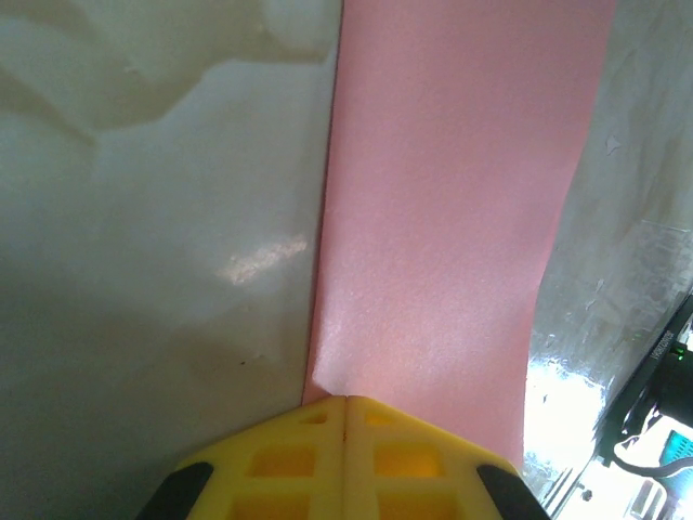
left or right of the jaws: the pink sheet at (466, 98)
right

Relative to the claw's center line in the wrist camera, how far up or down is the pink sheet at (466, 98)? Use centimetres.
up by 6.4 cm

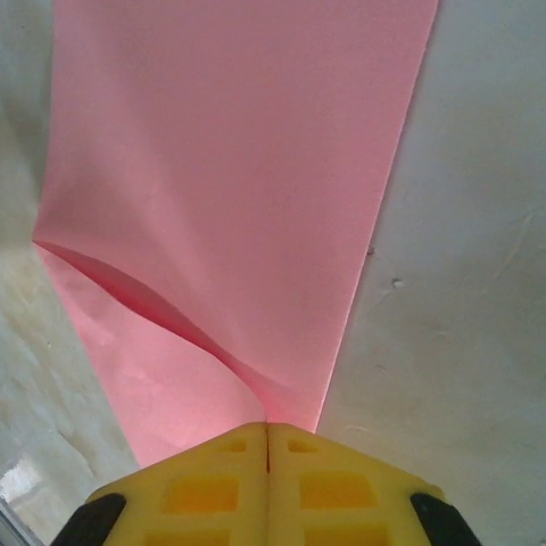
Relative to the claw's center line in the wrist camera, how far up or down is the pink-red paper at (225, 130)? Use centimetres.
up by 6.0 cm

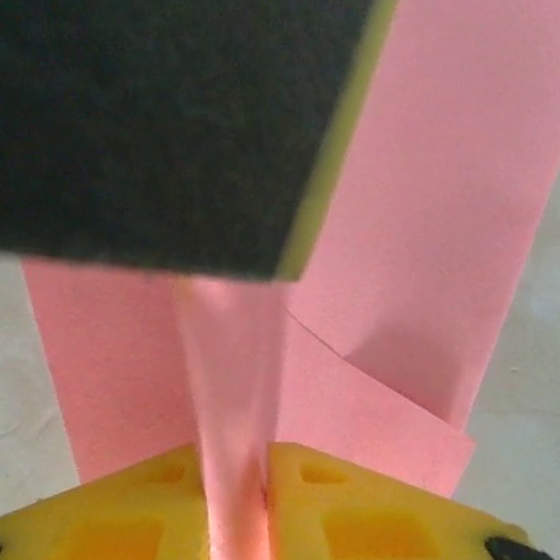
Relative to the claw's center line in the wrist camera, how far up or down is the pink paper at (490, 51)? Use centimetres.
up by 5.0 cm

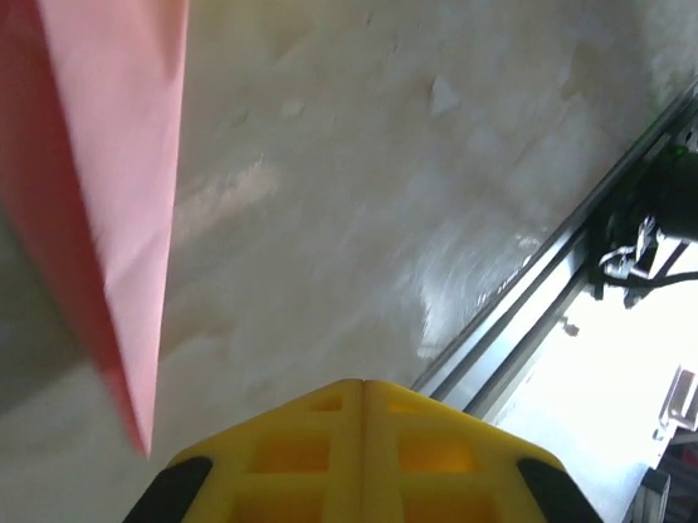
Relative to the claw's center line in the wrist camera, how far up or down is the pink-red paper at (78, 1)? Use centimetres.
up by 6.9 cm

